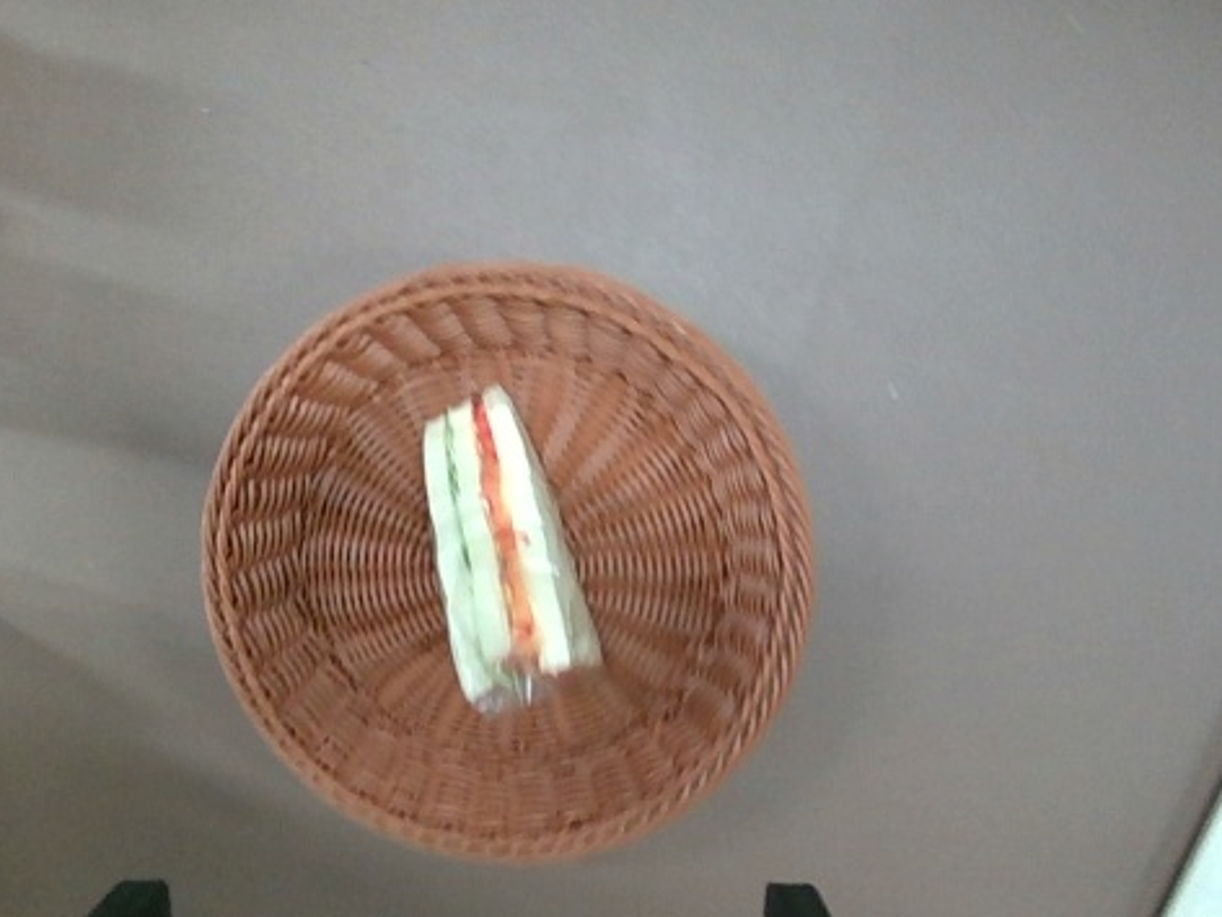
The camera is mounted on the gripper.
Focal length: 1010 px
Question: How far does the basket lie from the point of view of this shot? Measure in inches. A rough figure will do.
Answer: 21 inches

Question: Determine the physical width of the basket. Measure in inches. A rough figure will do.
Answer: 11 inches

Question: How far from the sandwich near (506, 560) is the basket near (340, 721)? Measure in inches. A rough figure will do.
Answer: 6 inches

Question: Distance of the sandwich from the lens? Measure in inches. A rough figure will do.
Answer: 17 inches

